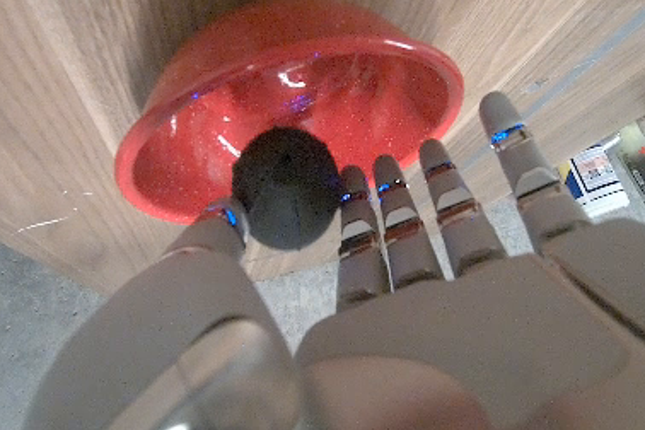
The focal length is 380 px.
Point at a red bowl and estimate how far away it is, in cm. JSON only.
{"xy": [261, 91], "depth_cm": 20.0}
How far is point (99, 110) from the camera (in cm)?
19.5
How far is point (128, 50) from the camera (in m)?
0.166
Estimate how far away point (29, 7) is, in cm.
13.6
